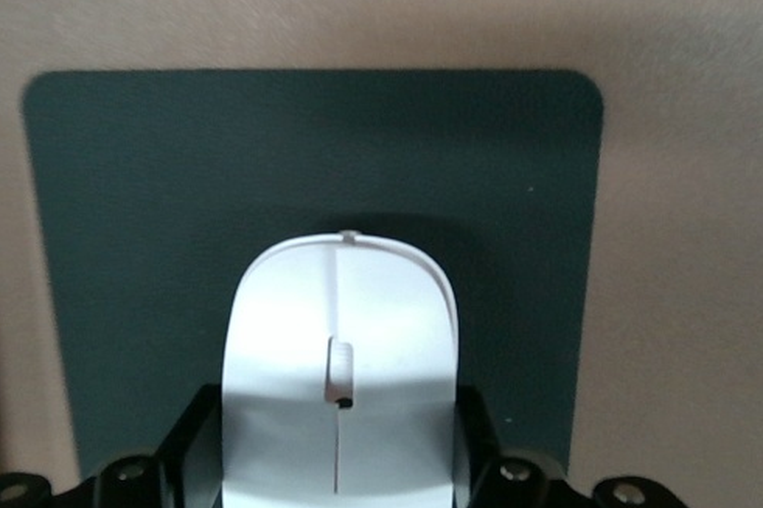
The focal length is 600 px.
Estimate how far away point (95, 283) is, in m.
0.183
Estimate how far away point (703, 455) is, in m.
0.190
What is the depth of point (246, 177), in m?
0.171
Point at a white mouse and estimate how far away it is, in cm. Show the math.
Pixel: (342, 340)
Edges: (222, 403), (452, 403)
Size in the image = 452 - 222 = 230 px
True size ~ 5.3 cm
Distance from the camera = focal length * true size / size in the image = 600 * 5.3 / 230 = 13.8 cm
